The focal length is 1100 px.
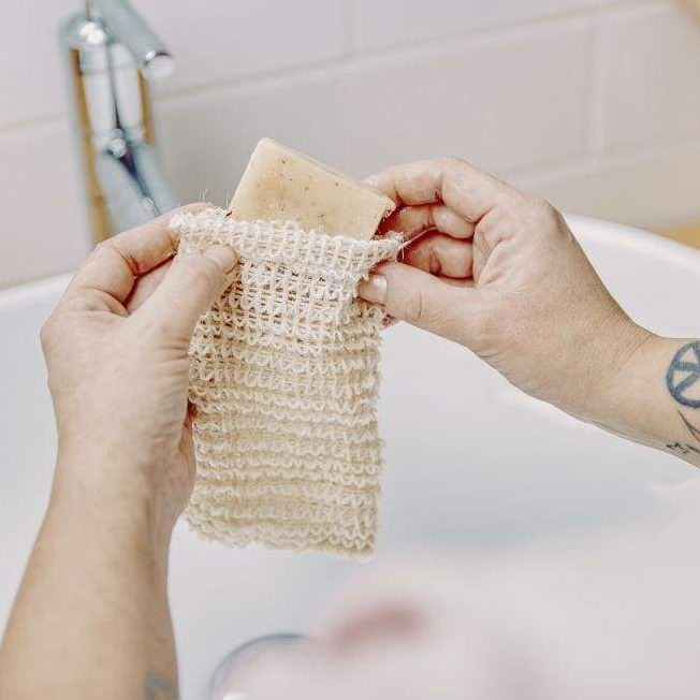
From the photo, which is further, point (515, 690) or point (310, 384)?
point (515, 690)

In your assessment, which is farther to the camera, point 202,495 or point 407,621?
point 407,621

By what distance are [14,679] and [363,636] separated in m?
0.37

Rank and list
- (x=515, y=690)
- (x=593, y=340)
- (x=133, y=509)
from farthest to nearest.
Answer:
(x=515, y=690) > (x=593, y=340) > (x=133, y=509)

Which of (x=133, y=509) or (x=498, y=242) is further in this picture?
(x=498, y=242)

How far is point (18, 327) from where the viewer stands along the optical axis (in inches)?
28.5

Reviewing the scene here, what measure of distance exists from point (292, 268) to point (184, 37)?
10.5 inches

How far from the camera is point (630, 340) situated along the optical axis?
1.95 feet

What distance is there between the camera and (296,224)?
0.56m

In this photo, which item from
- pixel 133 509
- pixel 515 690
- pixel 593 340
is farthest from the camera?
pixel 515 690

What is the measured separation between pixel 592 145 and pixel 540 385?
39 centimetres

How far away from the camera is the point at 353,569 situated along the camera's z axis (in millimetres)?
798

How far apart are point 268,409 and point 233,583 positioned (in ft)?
0.72

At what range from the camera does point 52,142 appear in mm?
747

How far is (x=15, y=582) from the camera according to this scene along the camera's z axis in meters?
0.72

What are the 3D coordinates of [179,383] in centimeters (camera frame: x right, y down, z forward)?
(-8, 2, 52)

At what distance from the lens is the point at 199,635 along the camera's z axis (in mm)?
748

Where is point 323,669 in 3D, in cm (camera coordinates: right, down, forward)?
(-2, 22, 74)

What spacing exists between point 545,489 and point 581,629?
10 cm

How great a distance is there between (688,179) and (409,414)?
366 mm

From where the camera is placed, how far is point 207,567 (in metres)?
0.78

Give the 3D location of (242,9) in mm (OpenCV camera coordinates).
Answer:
(-74, -233, 754)

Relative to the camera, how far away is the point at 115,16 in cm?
62
